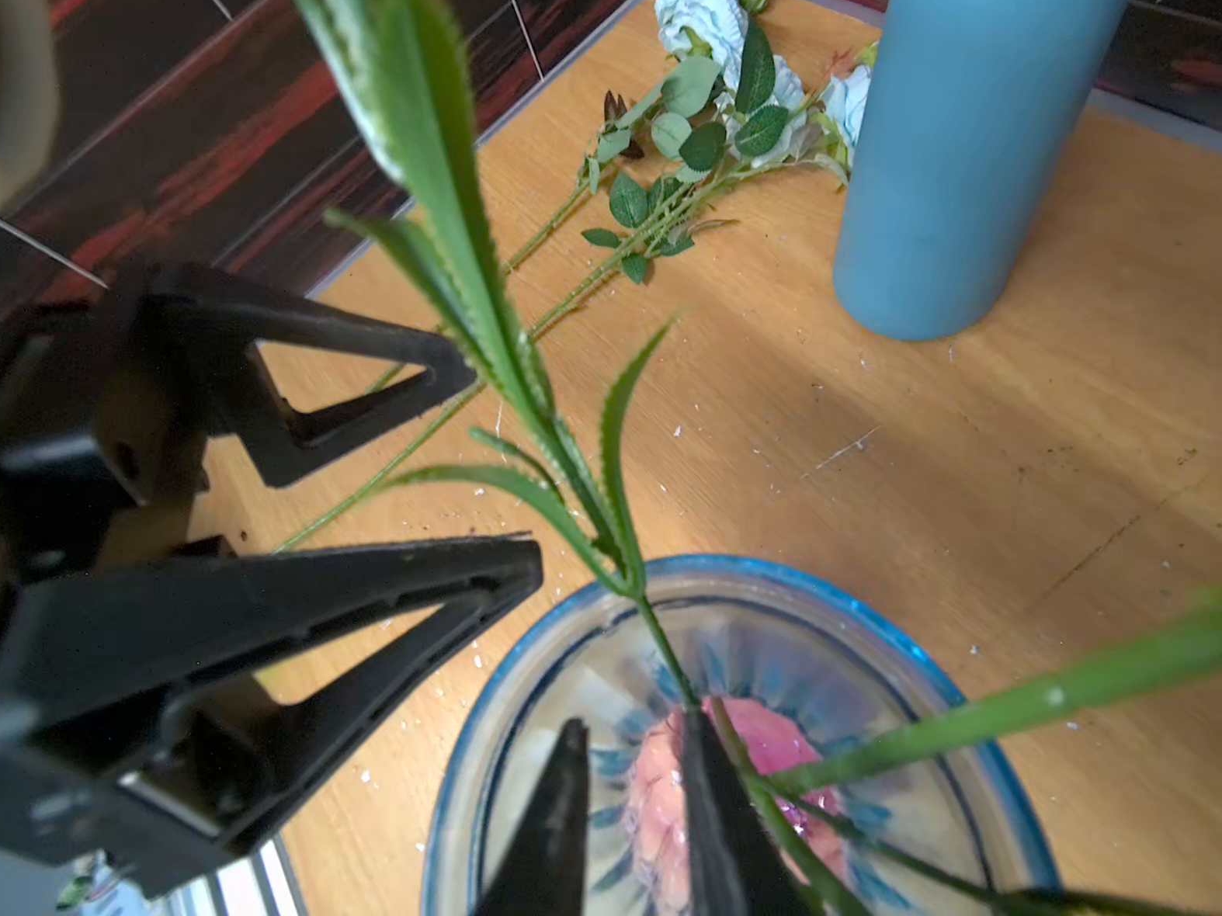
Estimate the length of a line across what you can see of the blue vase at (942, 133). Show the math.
Physical size ≈ 8.5 cm
Edge pixels: (867, 103), (1049, 177)
Size in the image = √((1049 − 867)² + (177 − 103)²) = 196 px
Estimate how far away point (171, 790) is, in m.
0.090
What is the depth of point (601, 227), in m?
0.437
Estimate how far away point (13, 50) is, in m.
0.067
